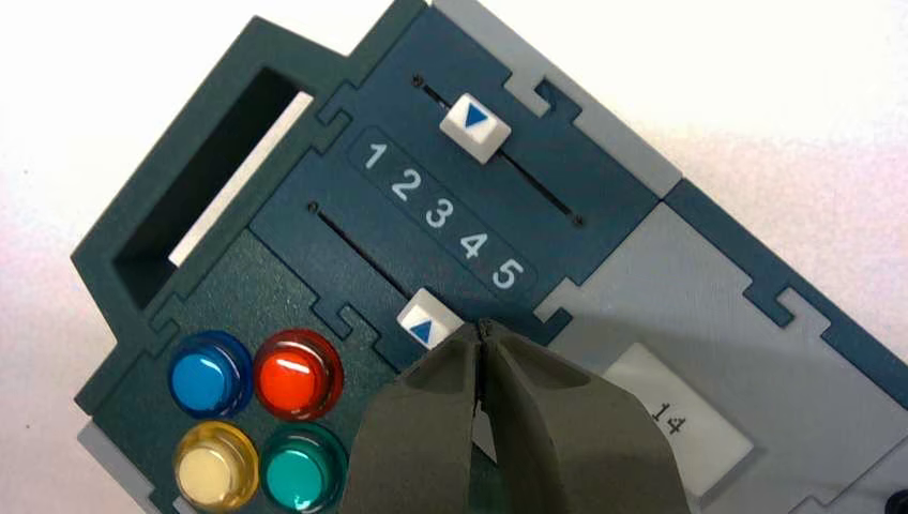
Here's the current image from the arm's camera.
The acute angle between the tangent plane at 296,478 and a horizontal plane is 1 deg.
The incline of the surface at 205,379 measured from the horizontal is 2 deg.
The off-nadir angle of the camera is 8 deg.
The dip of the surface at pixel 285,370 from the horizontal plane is 4 deg.
